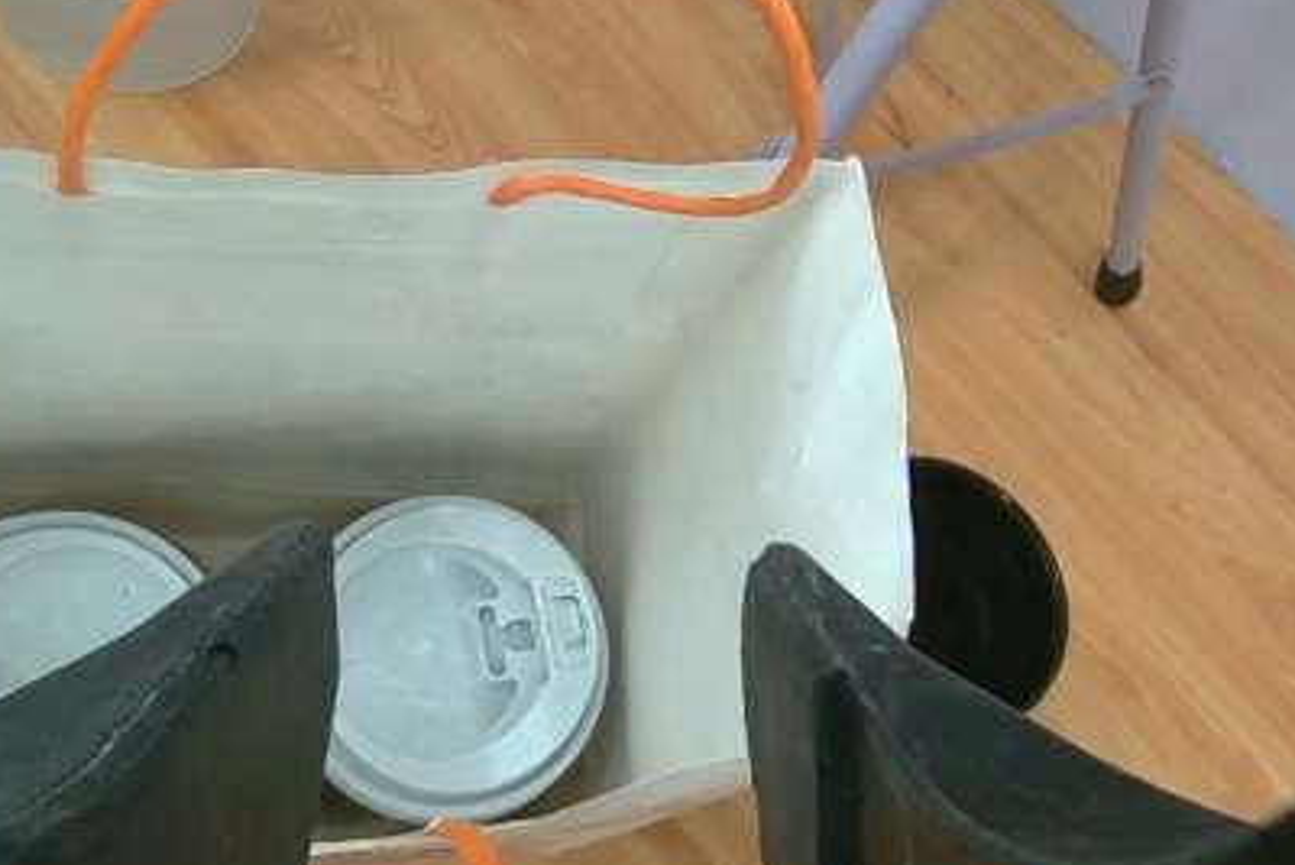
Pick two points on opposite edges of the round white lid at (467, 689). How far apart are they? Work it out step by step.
True span ≈ 8.5 cm
Edge pixels: (464, 816), (474, 499)
Apparent span = √((474 − 464)² + (816 − 499)²) = 317 px
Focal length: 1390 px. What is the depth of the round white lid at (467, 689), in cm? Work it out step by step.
Depth = focal length × true span ÷ apparent span = 1390 × 8.5 ÷ 317 = 37.3 cm
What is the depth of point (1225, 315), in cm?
64.6
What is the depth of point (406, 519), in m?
0.387
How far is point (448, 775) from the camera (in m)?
0.372
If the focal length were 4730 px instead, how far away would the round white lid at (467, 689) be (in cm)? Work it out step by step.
Depth = focal length × true span ÷ apparent span = 4730 × 8.5 ÷ 317 = 126.8 cm
